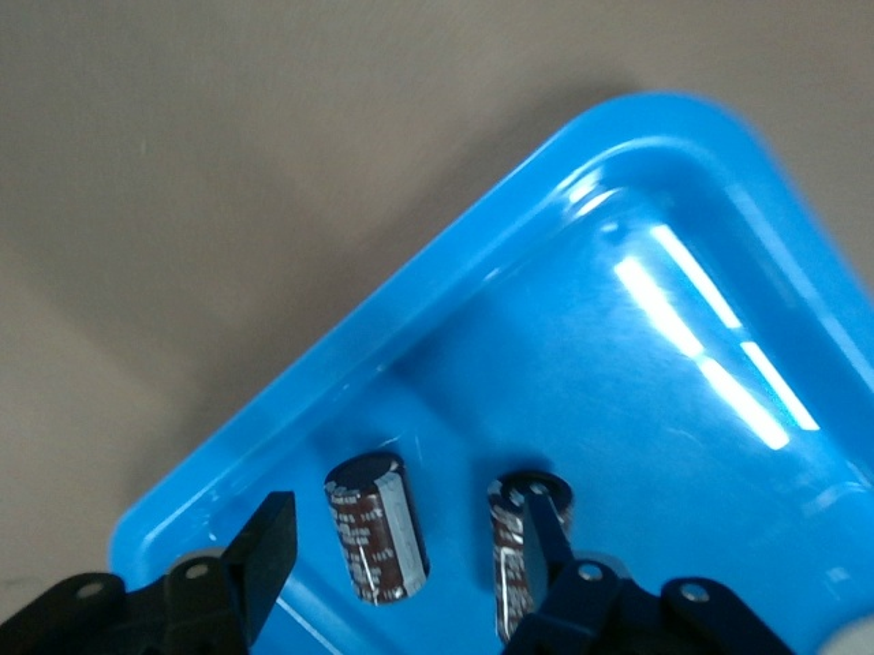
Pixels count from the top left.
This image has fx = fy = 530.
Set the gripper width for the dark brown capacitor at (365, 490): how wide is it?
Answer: 2.8cm.
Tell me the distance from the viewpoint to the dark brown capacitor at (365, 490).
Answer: 18.5cm.
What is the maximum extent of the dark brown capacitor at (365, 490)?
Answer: 5.4cm.
